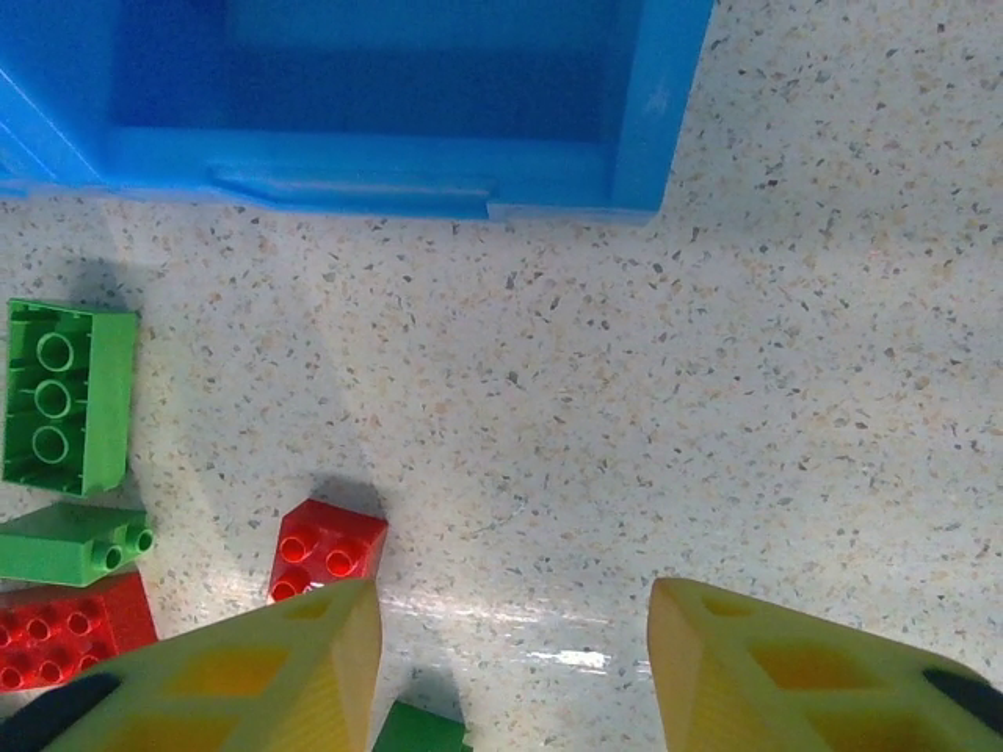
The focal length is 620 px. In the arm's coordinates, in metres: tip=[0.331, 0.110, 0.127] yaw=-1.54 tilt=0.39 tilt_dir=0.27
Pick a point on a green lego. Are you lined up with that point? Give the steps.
Green lego: at (68, 353)
Going straight down, the gripper lands at: (545, 455)
Gap right in the image ~ -0.164 m
Gap up in the image ~ 0.038 m
Image right, in the arm's axes = (cos(yaw), sin(yaw)) = (cos(-1.54), sin(-1.54)) = (0.031, -1.000)
Image up, in the arm's axes = (-sin(yaw), cos(yaw)) = (1.000, 0.031)
Move = gap right * image right + gap up * image up = -0.164 * (0.031, -1.000) + 0.038 * (1.000, 0.031) = (0.033, 0.165) m
Goal = tip + move = (0.331, 0.110) + (0.033, 0.165) = (0.364, 0.275) m
Distance to move = sqrt(0.033**2 + 0.165**2) = 0.168 m
Lined up (within 0.02 m)? 0.168 >= 0.02, so no
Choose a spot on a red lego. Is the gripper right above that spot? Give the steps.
Red lego: at (57, 630)
Going straight down, the gripper lands at: (545, 455)
Gap right in the image ~ -0.173 m
Gap up in the image ~ -0.061 m
Image right, in the arm's axes = (cos(yaw), sin(yaw)) = (cos(-1.54), sin(-1.54)) = (0.031, -1.000)
Image up, in the arm's axes = (-sin(yaw), cos(yaw)) = (1.000, 0.031)
Move = gap right * image right + gap up * image up = -0.173 * (0.031, -1.000) + (-0.061) * (1.000, 0.031) = (-0.066, 0.171) m
Goal = tip + move = (0.331, 0.110) + (-0.066, 0.171) = (0.265, 0.281) m
Distance to move = sqrt((-0.066)**2 + 0.171**2) = 0.183 m
Lined up (within 0.02 m)? 0.183 >= 0.02, so no
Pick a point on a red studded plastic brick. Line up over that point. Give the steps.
Red studded plastic brick: at (329, 544)
Going straight down, the gripper lands at: (545, 455)
Gap right in the image ~ -0.070 m
Gap up in the image ~ -0.026 m
Image right, in the arm's axes = (cos(yaw), sin(yaw)) = (cos(-1.54), sin(-1.54)) = (0.031, -1.000)
Image up, in the arm's axes = (-sin(yaw), cos(yaw)) = (1.000, 0.031)
Move = gap right * image right + gap up * image up = -0.070 * (0.031, -1.000) + (-0.026) * (1.000, 0.031) = (-0.028, 0.069) m
Goal = tip + move = (0.331, 0.110) + (-0.028, 0.069) = (0.303, 0.179) m
Distance to move = sqrt((-0.028)**2 + 0.069**2) = 0.074 m
Lined up already (within 0.02 m)? 0.074 >= 0.02, so no
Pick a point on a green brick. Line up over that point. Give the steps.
Green brick: at (412, 729)
Going straight down, the gripper lands at: (545, 455)
Gap right in the image ~ -0.047 m
Gap up in the image ~ -0.098 m
Image right, in the arm's axes = (cos(yaw), sin(yaw)) = (cos(-1.54), sin(-1.54)) = (0.031, -1.000)
Image up, in the arm's axes = (-sin(yaw), cos(yaw)) = (1.000, 0.031)
Move = gap right * image right + gap up * image up = -0.047 * (0.031, -1.000) + (-0.098) * (1.000, 0.031) = (-0.099, 0.044) m
Goal = tip + move = (0.331, 0.110) + (-0.099, 0.044) = (0.232, 0.154) m
Distance to move = sqrt((-0.099)**2 + 0.044**2) = 0.108 m
Lined up already (within 0.02 m)? 0.108 >= 0.02, so no
